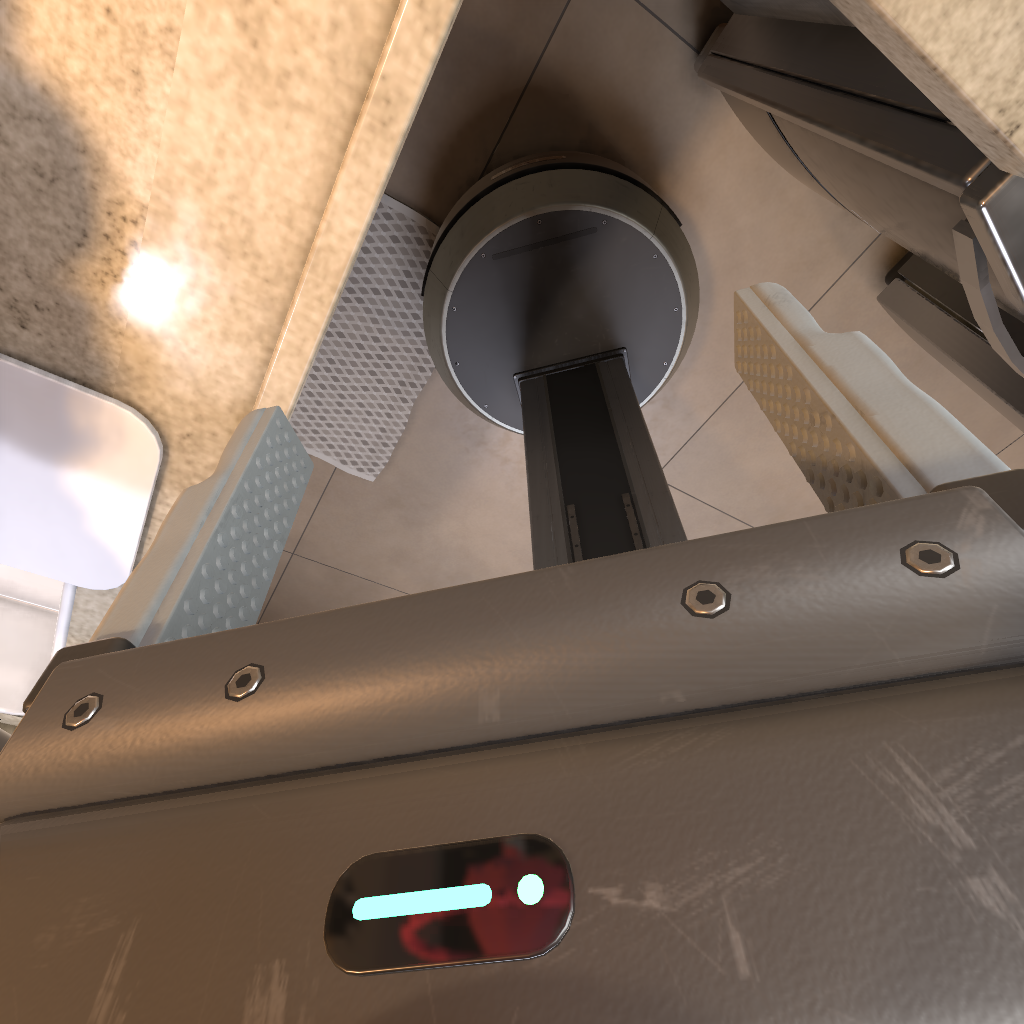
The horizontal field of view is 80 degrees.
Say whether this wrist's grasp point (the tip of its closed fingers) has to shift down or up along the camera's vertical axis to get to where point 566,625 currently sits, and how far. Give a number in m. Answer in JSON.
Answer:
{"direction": "down", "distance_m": 0.043}

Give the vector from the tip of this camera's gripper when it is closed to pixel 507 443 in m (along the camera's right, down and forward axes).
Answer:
(-0.010, -0.155, 1.490)

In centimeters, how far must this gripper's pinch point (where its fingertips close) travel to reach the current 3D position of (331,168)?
30.8

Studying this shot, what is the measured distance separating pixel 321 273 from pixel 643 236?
0.812 m

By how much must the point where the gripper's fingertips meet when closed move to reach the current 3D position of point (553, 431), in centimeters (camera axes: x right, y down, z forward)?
(7.4, -10.9, 90.1)

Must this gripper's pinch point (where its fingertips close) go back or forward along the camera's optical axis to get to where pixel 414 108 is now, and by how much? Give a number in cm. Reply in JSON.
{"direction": "forward", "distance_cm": 19.4}

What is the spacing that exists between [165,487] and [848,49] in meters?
0.841

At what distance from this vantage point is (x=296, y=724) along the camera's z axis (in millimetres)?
61

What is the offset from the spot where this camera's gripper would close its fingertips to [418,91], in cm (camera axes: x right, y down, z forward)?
(-5.0, -20.4, 18.8)

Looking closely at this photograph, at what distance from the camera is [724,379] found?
1.529 meters

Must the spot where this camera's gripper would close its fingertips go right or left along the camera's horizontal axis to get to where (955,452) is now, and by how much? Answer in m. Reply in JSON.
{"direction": "right", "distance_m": 0.062}

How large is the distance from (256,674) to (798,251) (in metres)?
1.539

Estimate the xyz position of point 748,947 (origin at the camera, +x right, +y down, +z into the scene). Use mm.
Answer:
(15, 28, 38)

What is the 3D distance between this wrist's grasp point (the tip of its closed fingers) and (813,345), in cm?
6.9

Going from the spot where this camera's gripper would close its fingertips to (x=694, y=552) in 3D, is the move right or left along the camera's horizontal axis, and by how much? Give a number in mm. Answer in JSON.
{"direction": "right", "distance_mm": 21}

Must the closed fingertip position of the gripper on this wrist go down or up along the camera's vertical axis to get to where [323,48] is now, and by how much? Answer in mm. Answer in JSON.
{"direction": "up", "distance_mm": 226}

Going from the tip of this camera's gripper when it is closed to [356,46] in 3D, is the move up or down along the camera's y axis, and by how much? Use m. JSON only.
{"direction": "up", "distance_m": 0.227}

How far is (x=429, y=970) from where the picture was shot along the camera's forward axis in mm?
42

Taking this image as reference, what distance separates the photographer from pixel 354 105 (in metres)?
0.352

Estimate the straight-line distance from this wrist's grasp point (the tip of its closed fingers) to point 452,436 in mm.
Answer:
1489
